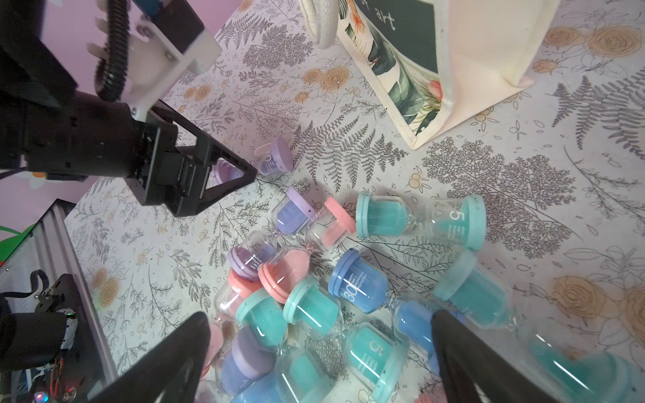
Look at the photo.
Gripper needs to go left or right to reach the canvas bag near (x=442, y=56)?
Right
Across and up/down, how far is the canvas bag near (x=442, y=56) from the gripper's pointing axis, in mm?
91 millimeters right, 100 millimeters up
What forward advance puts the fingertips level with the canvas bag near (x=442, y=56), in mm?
132 millimeters
